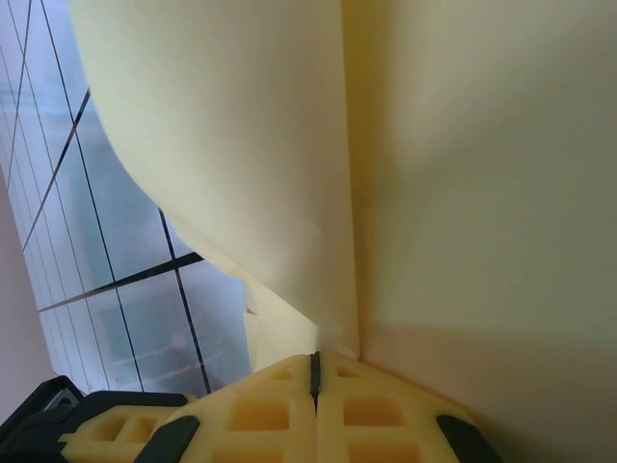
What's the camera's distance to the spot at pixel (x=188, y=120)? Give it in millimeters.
The camera is separated from the spot at pixel (x=188, y=120) by 82 millimeters.
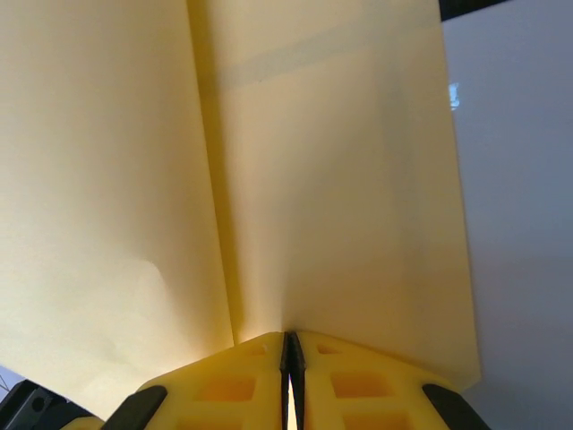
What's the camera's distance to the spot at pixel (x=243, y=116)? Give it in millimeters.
The camera is separated from the spot at pixel (x=243, y=116) by 77 millimeters.
